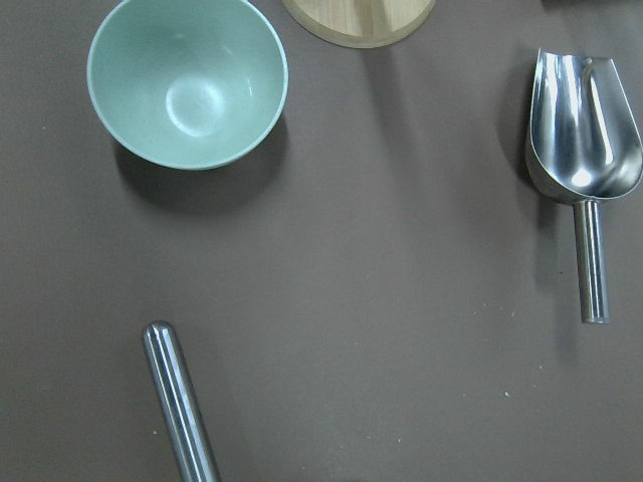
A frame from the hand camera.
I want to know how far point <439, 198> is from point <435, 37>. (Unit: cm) About 14.2 centimeters.
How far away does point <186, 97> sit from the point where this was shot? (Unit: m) It's about 0.365 meters away.
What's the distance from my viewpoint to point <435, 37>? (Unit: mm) 405 millimeters or so.
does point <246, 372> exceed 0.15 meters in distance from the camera Yep.
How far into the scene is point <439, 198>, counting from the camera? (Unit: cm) About 39.0 centimeters from the camera.
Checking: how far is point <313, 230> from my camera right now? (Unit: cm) Approximately 37.5 centimeters.
